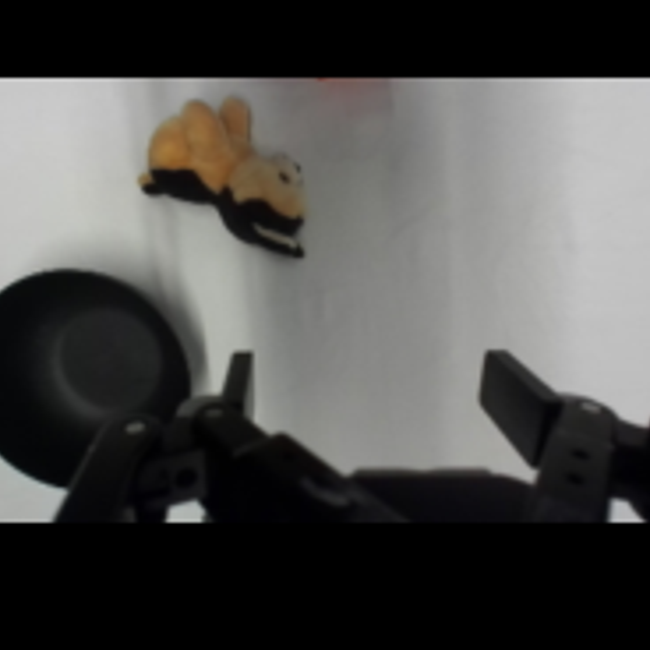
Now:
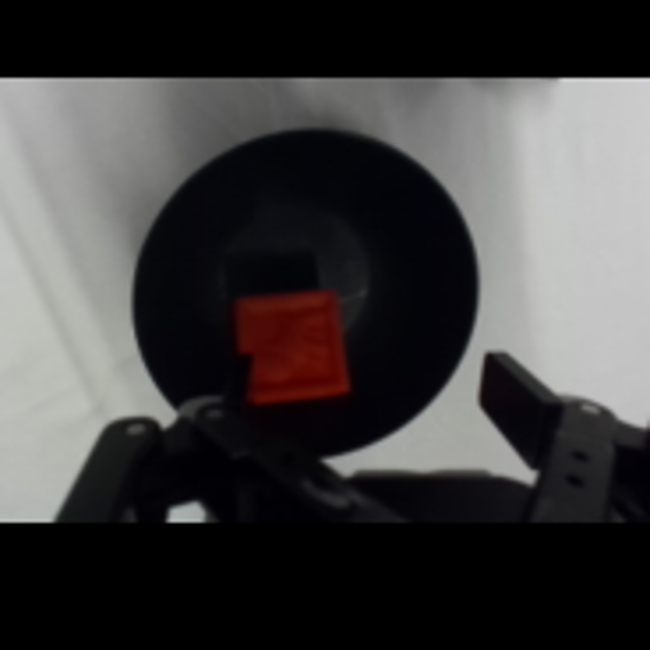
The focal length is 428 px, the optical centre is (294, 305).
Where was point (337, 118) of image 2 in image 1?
[150, 257]
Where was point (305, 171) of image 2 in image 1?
[109, 290]
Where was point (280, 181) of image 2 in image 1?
[98, 292]
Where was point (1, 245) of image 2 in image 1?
out of view
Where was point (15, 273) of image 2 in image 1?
out of view
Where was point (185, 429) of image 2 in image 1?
on the gripper
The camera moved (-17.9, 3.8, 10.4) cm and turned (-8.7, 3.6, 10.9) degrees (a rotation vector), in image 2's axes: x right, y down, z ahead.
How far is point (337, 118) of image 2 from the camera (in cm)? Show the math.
Match in image 1: (150, 257)
Lens distortion: small
Without the rotation = (150, 257) rotated by (8.7, -3.6, -10.9) degrees = (102, 220)
Disparity in x = 102 - 337 = -235 px
Pixels from centre = 102 - 294 = -192 px
Depth = (focal length * move right - pixels from centre * move ahead) / disparity = (428 * (-17.9) - (-192) * 10.4) / (-235) = (-7661.2 - (-1996.8)) / (-235) = -5664.4 / (-235) = 24.1 cm
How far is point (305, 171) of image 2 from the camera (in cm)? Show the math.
Match in image 1: (109, 290)
Lens distortion: small
Without the rotation = (109, 290) rotated by (8.7, -3.6, -10.9) degrees = (68, 263)
Disparity in x = 68 - 305 = -237 px
Pixels from centre = 68 - 294 = -226 px
Depth = (focal length * move right - pixels from centre * move ahead) / disparity = (428 * (-17.9) - (-226) * 10.4) / (-237) = (-7661.2 - (-2350.4)) / (-237) = -5310.8 / (-237) = 22.4 cm
